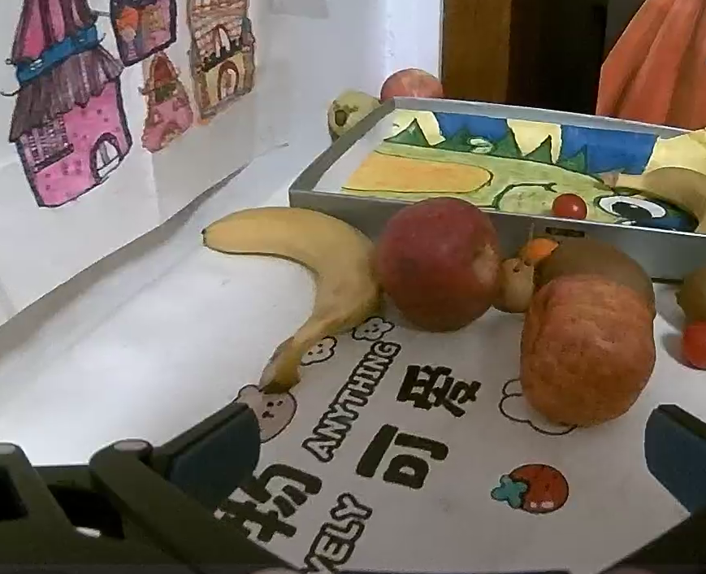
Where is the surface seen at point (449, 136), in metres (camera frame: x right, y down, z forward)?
(0.095, -0.150, 0.583)

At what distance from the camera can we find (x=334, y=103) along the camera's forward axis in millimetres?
567

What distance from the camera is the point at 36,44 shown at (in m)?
0.256

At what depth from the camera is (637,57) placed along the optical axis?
0.745 metres

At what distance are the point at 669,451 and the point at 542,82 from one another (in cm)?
81.3

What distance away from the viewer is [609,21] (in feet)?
2.414

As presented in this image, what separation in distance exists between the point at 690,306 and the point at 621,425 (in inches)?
3.72

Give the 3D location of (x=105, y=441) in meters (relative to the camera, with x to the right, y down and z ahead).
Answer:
(-0.117, 0.071, 0.257)

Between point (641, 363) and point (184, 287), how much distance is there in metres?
0.267

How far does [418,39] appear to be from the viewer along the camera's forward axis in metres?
0.649

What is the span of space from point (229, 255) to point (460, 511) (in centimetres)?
24.2

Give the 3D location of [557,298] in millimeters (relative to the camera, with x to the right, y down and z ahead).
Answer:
(86, 5, 243)

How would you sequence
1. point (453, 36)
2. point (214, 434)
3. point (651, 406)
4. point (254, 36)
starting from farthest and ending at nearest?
point (453, 36) > point (254, 36) > point (651, 406) > point (214, 434)

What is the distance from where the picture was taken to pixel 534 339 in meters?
0.246

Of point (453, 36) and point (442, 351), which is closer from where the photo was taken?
point (442, 351)

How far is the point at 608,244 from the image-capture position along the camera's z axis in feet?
1.016

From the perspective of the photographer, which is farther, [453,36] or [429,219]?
[453,36]

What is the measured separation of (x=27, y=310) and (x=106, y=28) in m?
0.157

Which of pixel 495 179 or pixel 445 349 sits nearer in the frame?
pixel 445 349

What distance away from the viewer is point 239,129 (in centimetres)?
43.8

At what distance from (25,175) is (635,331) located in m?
0.297

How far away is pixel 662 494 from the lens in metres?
0.215

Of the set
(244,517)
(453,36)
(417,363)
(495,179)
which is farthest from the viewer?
(453,36)
